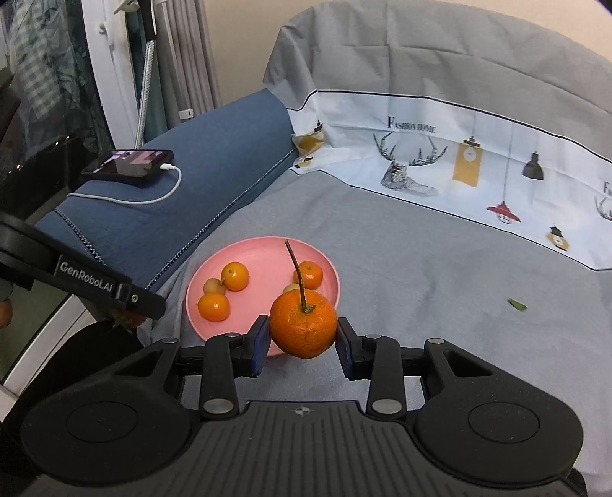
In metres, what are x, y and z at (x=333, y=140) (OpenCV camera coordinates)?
(0.076, -0.296, 0.691)

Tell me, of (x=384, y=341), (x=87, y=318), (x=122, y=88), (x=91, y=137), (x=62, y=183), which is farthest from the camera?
(x=91, y=137)

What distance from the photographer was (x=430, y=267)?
407 millimetres

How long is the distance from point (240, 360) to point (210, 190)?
398 mm

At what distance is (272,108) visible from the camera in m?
0.596

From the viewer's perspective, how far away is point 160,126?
2.610 feet

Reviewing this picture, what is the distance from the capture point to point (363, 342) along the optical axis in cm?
10.0

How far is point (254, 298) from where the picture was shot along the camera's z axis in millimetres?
377

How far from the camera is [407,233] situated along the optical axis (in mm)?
467

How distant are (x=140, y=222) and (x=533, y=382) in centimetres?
54.5

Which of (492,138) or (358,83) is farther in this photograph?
(358,83)

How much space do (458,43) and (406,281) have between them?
55.8 cm

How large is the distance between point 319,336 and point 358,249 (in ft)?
1.088

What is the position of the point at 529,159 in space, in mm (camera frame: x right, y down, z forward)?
(526, -224, 484)

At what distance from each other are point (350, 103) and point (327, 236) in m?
0.382

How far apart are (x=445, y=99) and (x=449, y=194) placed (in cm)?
22.8

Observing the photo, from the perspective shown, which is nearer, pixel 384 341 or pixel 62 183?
pixel 384 341

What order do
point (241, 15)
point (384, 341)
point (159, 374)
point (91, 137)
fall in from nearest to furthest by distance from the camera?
point (159, 374) < point (384, 341) < point (241, 15) < point (91, 137)

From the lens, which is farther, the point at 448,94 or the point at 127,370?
the point at 448,94

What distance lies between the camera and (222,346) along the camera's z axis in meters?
0.088

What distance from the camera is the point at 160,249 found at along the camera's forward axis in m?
0.367

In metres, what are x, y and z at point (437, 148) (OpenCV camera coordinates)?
(0.312, -0.249, 0.582)

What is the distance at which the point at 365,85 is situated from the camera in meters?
0.589
